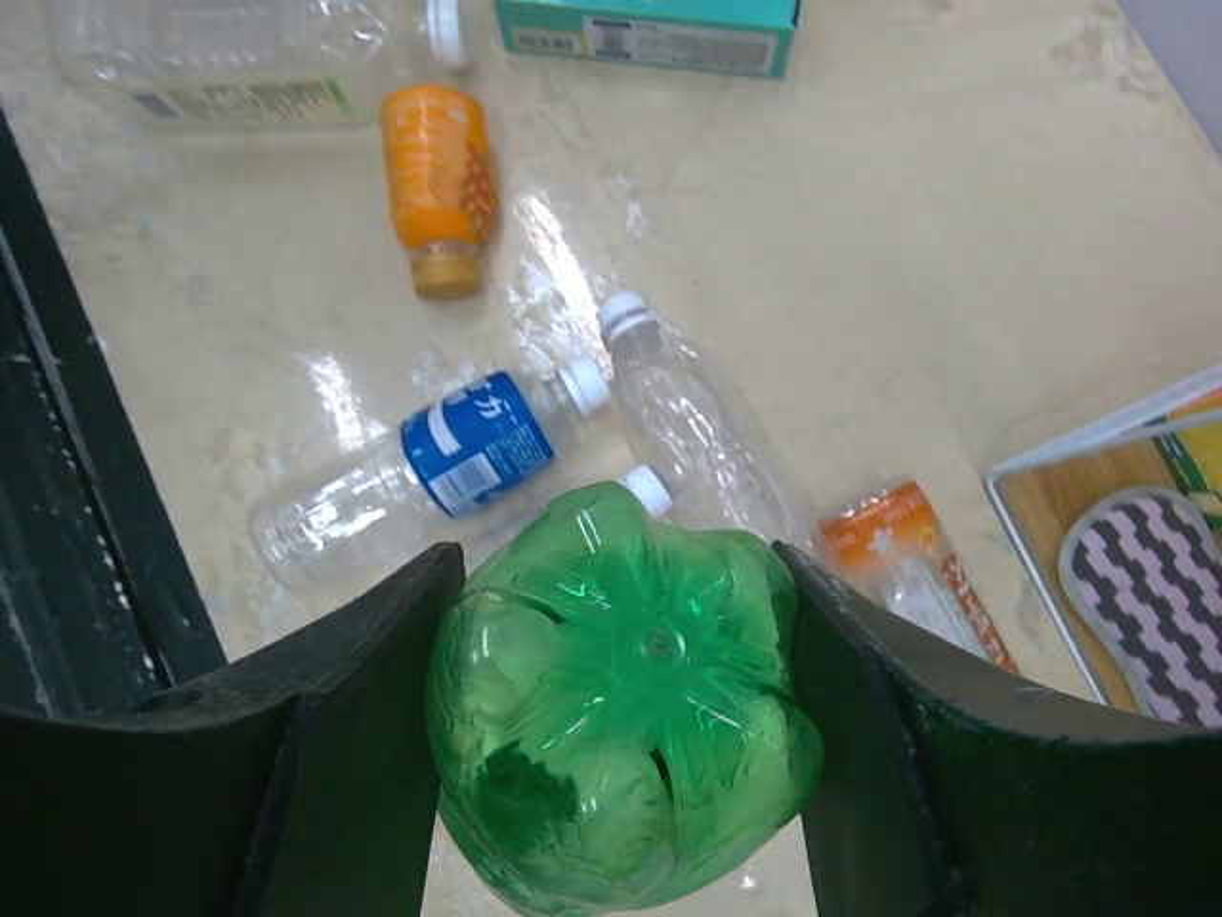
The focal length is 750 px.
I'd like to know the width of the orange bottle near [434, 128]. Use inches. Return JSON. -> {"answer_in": 2.6}
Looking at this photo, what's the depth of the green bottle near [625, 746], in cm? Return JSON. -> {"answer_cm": 9.9}
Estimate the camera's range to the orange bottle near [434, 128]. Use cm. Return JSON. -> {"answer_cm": 42.9}
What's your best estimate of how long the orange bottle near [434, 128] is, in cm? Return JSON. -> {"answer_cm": 12.1}
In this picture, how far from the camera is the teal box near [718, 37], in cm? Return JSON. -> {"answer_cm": 46.1}
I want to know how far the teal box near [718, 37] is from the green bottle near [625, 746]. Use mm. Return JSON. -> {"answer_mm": 477}
